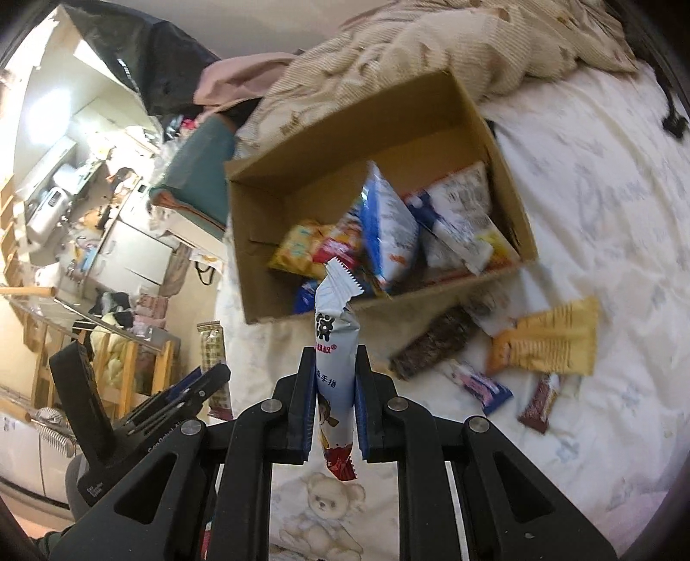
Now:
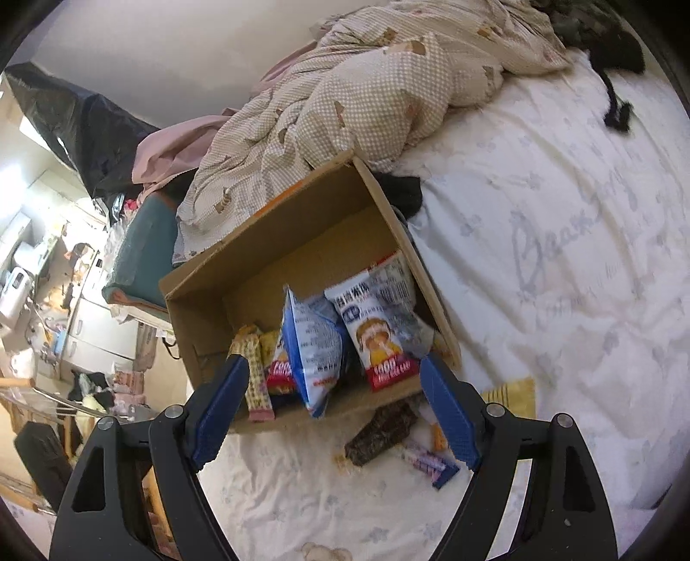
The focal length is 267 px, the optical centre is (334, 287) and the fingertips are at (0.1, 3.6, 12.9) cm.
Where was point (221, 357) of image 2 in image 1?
[272, 248]
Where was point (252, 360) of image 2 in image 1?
[311, 243]
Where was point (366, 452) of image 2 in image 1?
[415, 362]
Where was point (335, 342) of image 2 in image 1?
[412, 226]
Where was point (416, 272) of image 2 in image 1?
[499, 177]
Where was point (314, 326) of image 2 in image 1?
[396, 203]
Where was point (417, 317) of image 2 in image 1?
[490, 221]
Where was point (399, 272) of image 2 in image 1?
[477, 180]
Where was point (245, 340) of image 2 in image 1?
[304, 229]
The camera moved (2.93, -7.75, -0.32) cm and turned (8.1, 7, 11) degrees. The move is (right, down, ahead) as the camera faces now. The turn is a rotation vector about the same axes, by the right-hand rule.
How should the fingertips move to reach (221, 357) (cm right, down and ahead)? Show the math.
Same point in image 1: (272, 248)
Lens distortion: too large to triangulate
Depth ≈ 33.1 cm
Right of the camera ≈ -15.3 cm
Down from the camera ≈ 9.5 cm
Offset = (right, down, depth) - fingertips = (-15.3, 9.5, 33.1) - (0.1, 3.6, 12.9) = (-15.4, 5.9, 20.2) cm
Would closing now pinch that exact spot? no
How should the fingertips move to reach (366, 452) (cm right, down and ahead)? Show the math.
Same point in image 1: (415, 362)
Lens distortion: too large to triangulate
Depth ≈ 23.0 cm
Right of the camera ≈ 3.2 cm
Down from the camera ≈ 16.7 cm
Offset = (right, down, depth) - fingertips = (3.2, 16.7, 23.0) - (0.1, 3.6, 12.9) = (3.1, 13.1, 10.1) cm
Would closing now pinch that exact spot? no
